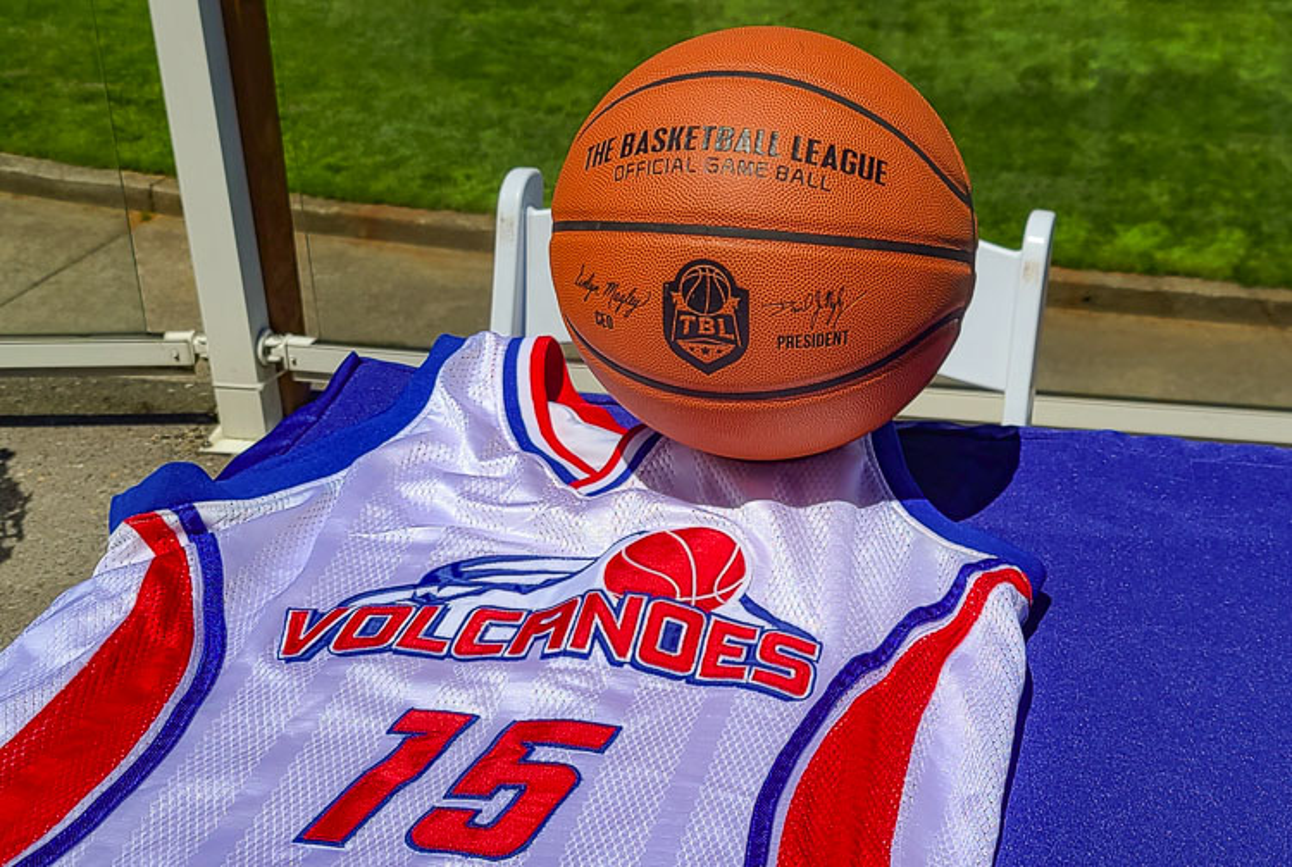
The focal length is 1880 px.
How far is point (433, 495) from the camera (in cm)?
119.3
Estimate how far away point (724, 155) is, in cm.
107.3
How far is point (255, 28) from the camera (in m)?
1.76
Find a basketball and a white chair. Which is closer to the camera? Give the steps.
Basketball: at (764, 242), depth ≈ 107.2 cm
White chair: at (970, 361), depth ≈ 138.2 cm
Depths: 107.2 < 138.2
Closer to the camera: basketball
